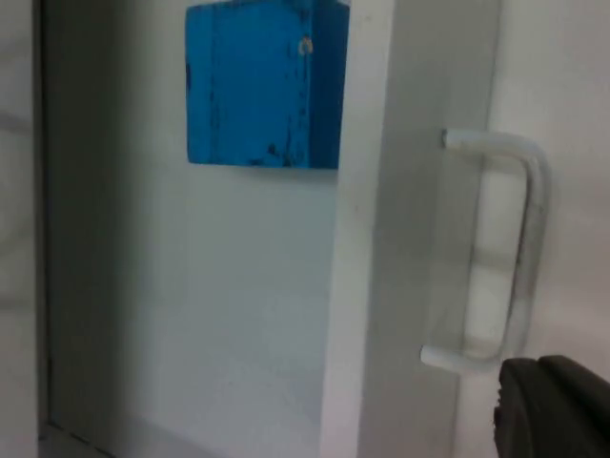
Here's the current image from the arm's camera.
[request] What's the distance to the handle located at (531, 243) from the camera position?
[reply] I'd estimate 19.1 cm.
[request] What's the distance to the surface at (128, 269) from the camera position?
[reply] I'd estimate 29.4 cm.
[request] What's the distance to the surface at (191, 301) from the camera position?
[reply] I'd estimate 27.6 cm.
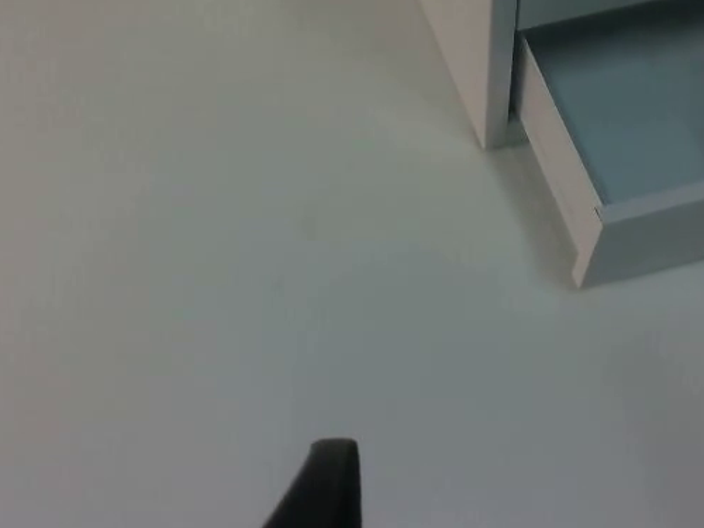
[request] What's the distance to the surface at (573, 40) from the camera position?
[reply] I'd estimate 59.3 cm.
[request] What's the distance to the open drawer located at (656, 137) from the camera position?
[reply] I'd estimate 55.2 cm.
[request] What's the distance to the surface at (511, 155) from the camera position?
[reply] I'd estimate 58.1 cm.
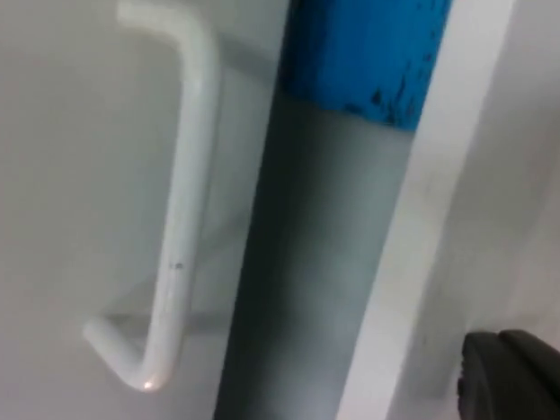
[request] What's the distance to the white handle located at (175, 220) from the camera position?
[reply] I'd estimate 9.9 cm.
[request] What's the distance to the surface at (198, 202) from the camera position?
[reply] I'd estimate 10.0 cm.
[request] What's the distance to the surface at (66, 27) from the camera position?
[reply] I'd estimate 9.8 cm.
